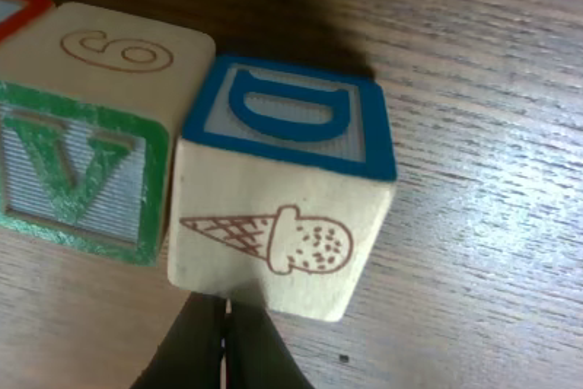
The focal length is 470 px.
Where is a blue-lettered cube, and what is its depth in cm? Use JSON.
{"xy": [286, 175], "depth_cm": 6.0}
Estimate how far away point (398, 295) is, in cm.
11.1
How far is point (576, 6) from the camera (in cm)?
7.1
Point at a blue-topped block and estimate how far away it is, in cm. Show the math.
Pixel: (279, 111)
Edges: (198, 96), (390, 132)
Span in the image = sqrt((390 - 198)^2 + (132 - 96)^2) = 195 px
True span: about 2.8 cm
Depth = focal length * true span / span in the image = 470 * 2.8 / 195 = 6.7 cm
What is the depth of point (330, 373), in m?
0.13
